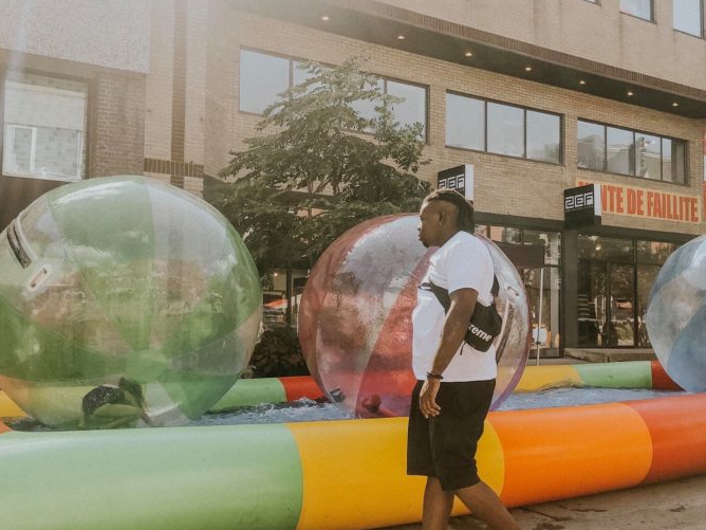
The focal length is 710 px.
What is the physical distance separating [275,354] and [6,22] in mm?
6954

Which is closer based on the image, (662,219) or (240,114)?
(240,114)

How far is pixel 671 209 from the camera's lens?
19.5m

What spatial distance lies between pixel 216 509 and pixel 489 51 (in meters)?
14.4

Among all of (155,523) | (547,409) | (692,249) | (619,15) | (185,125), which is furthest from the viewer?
(619,15)

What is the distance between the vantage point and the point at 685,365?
701 cm

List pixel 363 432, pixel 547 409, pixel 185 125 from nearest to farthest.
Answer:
pixel 363 432, pixel 547 409, pixel 185 125

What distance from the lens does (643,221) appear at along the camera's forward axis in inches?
744

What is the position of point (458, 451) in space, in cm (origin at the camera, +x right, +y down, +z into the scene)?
(47, 83, 311)

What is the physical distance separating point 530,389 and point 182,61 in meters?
8.60

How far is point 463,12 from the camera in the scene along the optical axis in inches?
623

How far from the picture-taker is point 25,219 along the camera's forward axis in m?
4.94

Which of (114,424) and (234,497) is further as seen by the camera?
(114,424)

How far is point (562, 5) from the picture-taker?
17318 millimetres

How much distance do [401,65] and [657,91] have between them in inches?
285

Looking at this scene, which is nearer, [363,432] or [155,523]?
[155,523]

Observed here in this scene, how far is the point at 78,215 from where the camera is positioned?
15.6 ft

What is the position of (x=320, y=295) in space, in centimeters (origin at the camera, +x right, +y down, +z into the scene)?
(-23, 22, 517)

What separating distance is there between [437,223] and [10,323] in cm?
292

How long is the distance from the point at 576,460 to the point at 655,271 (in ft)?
52.9

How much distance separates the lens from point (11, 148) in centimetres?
1219

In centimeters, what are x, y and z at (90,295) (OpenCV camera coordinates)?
(-163, 19, 451)

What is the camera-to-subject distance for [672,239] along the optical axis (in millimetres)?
19470
